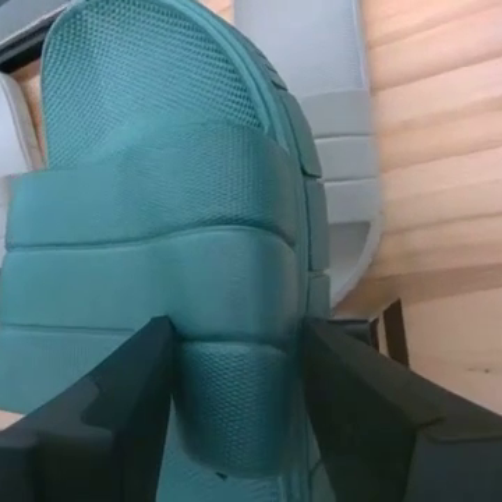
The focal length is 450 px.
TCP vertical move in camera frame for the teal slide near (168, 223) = up
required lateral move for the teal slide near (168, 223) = left
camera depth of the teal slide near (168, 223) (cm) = 10.4
